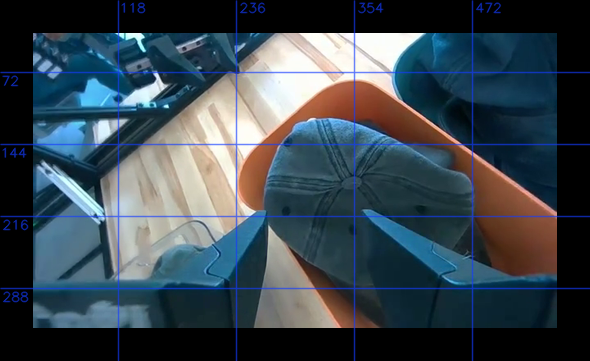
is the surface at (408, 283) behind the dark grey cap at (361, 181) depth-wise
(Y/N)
N.
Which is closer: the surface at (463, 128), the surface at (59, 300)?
surface at (59, 300)
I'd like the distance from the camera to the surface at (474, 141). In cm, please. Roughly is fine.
29
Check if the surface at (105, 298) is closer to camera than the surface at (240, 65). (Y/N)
Y.
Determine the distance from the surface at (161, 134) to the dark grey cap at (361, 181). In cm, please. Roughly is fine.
51
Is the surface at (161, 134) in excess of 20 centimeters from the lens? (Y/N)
Y.
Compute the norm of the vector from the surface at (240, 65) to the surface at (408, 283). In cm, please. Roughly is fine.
57
